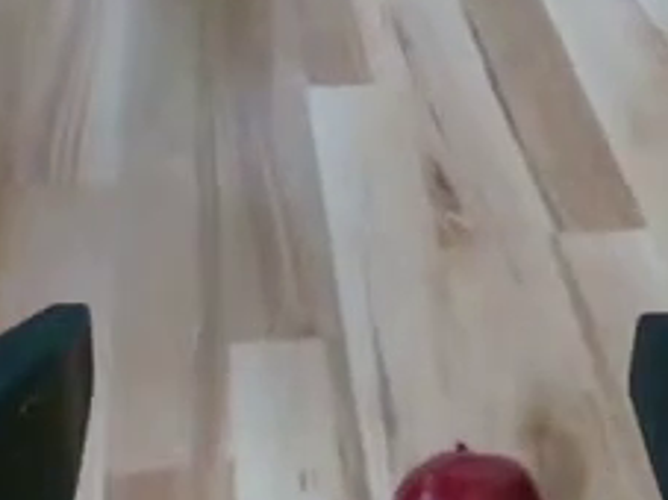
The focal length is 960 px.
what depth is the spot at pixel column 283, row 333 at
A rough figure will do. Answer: Estimated at 36 cm.
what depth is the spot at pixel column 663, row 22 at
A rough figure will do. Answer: Estimated at 50 cm.
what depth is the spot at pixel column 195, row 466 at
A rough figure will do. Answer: Estimated at 32 cm.
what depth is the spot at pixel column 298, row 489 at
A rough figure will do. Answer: Estimated at 32 cm.
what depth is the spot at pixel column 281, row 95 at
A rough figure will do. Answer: Estimated at 45 cm.
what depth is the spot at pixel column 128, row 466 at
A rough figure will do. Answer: Estimated at 32 cm.
